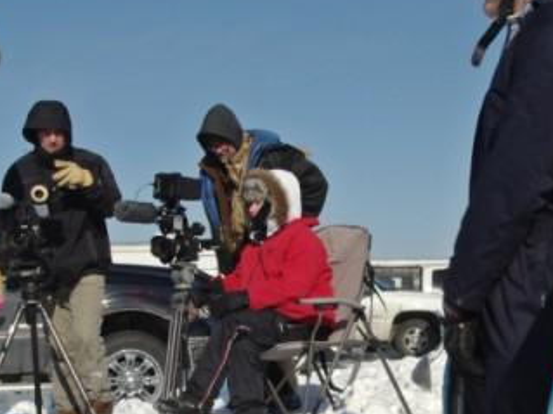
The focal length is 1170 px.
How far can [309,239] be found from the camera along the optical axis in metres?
7.44

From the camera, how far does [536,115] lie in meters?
2.93

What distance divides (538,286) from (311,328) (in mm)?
4423

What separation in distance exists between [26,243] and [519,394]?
14.9 feet

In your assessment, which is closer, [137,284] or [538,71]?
[538,71]

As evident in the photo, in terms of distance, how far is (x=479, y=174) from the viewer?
9.98 ft

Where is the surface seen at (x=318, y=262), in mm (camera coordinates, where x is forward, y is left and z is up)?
(7424, -267, -356)

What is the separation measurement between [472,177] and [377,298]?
14399mm

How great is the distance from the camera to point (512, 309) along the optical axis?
2.98 m

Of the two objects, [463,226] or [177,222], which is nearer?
[463,226]

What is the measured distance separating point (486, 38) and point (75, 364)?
443 cm

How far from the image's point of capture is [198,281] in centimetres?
788

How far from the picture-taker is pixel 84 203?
7.30 m

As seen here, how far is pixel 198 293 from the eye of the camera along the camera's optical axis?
7639 millimetres

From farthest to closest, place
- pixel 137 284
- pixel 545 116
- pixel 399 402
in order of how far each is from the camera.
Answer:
pixel 137 284 → pixel 399 402 → pixel 545 116

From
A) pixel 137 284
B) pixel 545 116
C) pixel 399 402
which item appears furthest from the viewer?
pixel 137 284

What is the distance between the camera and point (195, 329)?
33.4 feet

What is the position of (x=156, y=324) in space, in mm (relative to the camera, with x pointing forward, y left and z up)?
(10020, 1029, -1018)

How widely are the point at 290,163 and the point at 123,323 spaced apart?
250cm

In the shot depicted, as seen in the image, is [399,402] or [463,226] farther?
[399,402]

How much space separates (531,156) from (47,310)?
4921 millimetres

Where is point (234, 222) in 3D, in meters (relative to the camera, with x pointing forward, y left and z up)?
(7.98, 0.28, -0.11)

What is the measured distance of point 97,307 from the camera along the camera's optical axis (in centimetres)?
729
